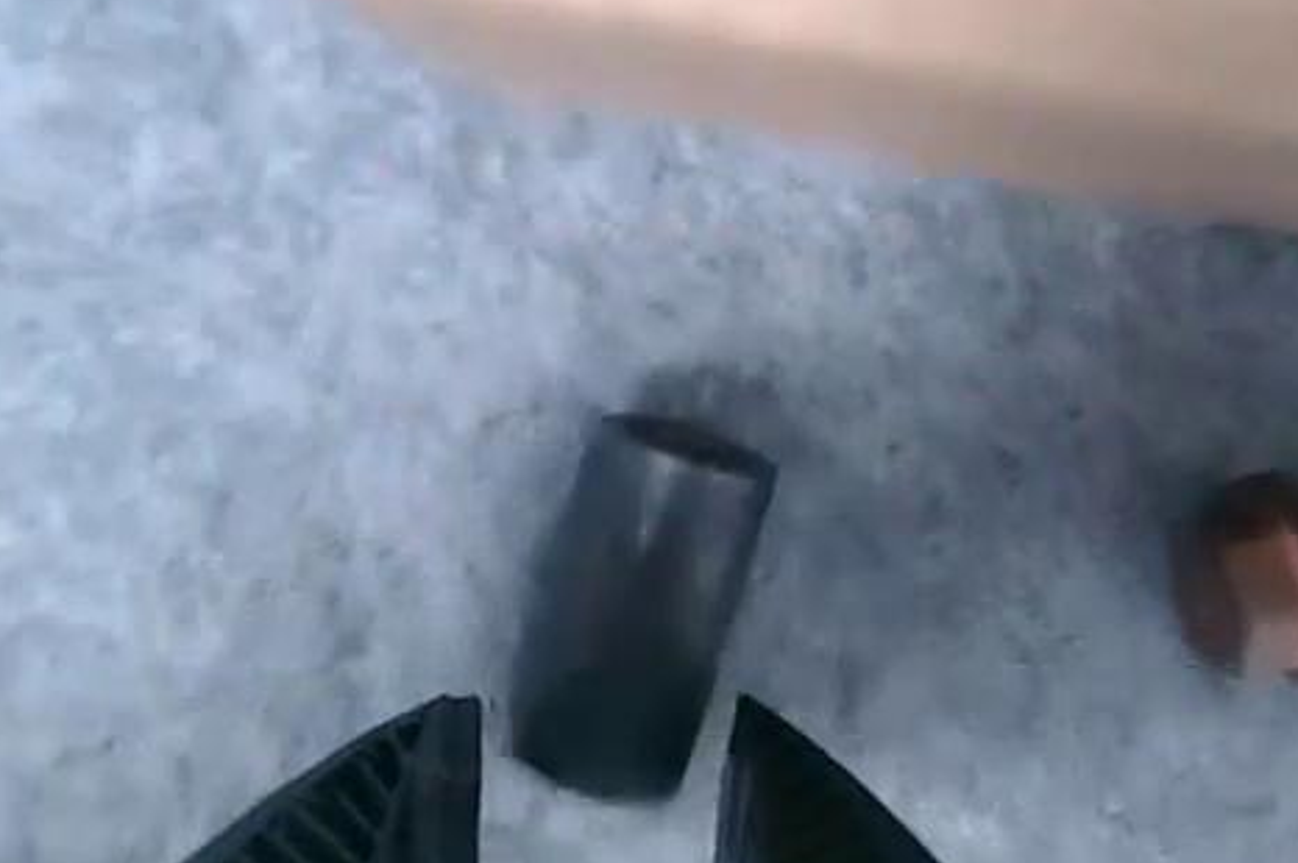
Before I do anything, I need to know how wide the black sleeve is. 0.8 inches
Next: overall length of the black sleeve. 1.5 inches
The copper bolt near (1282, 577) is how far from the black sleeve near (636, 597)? 2.2 inches
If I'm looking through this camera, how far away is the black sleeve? 4.5 inches
